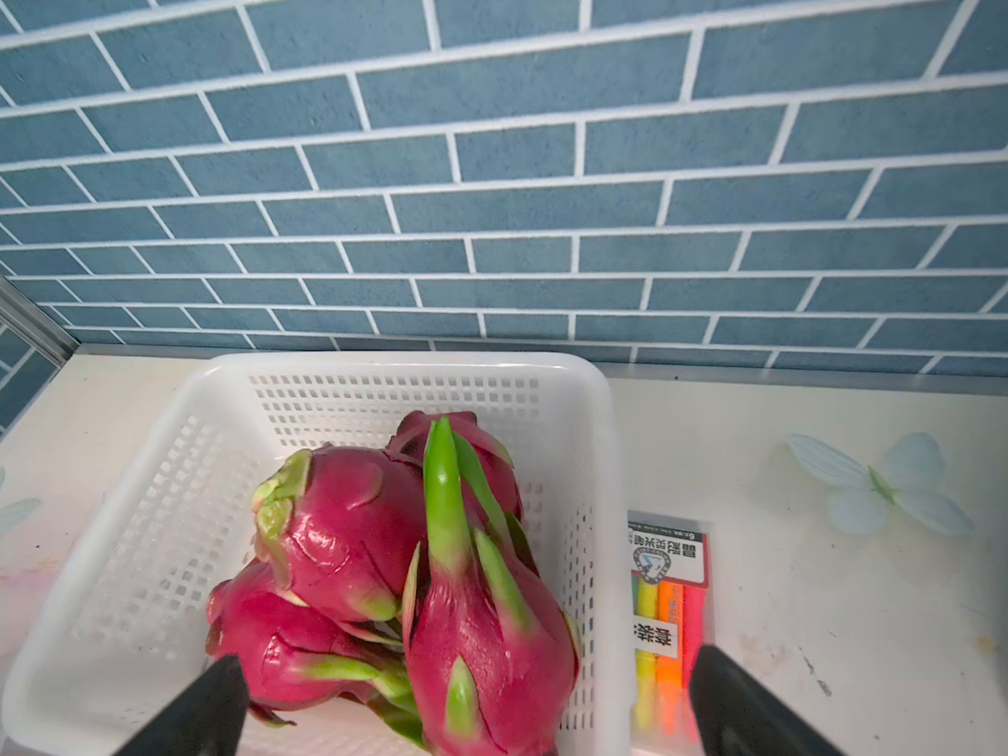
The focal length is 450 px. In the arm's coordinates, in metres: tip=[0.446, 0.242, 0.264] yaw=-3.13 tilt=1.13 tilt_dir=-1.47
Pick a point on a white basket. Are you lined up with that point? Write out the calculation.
White basket: at (111, 656)
Where the gripper would land if it went straight down: (509, 730)
Error right in the picture ≈ -0.275 m
Error up in the picture ≈ 0.043 m
Picture right, in the arm's axes = (cos(yaw), sin(yaw)) = (cos(-3.13), sin(-3.13)) = (-1.000, -0.012)
Picture up, in the arm's axes = (-sin(yaw), cos(yaw)) = (0.012, -1.000)
Move = error right * picture right + error up * picture up = -0.275 * (-1.000, -0.012) + 0.043 * (0.012, -1.000) = (0.276, -0.040) m
Target = tip + move = (0.446, 0.242) + (0.276, -0.040) = (0.722, 0.202) m
Distance to move = sqrt(0.276^2 + (-0.040)^2) = 0.279 m
Lined up (within 0.02 m)? 0.279 >= 0.02, so no
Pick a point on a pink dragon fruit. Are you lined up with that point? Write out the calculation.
Pink dragon fruit: at (337, 507)
Where the gripper would land if it went straight down: (509, 730)
Error right in the picture ≈ -0.080 m
Error up in the picture ≈ 0.086 m
Picture right, in the arm's axes = (cos(yaw), sin(yaw)) = (cos(-3.13), sin(-3.13)) = (-1.000, -0.012)
Picture up, in the arm's axes = (-sin(yaw), cos(yaw)) = (0.012, -1.000)
Move = error right * picture right + error up * picture up = -0.080 * (-1.000, -0.012) + 0.086 * (0.012, -1.000) = (0.081, -0.085) m
Target = tip + move = (0.446, 0.242) + (0.081, -0.085) = (0.527, 0.157) m
Distance to move = sqrt(0.081^2 + (-0.085)^2) = 0.117 m
Lined up (within 0.02 m)? 0.117 >= 0.02, so no
